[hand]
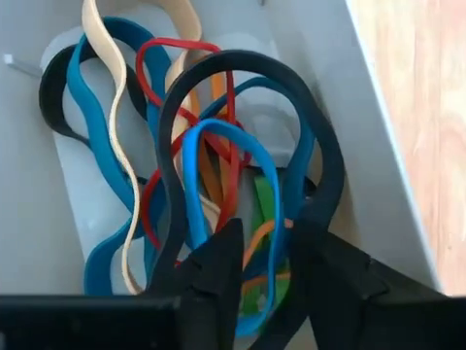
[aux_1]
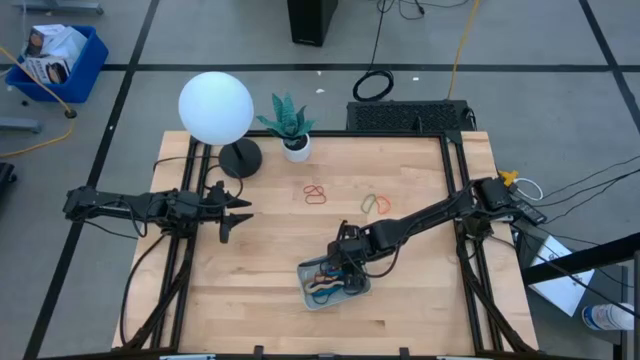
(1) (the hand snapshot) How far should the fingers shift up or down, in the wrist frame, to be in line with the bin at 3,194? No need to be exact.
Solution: Up: 5 millimetres
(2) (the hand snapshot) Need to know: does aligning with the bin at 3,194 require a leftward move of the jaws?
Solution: Yes
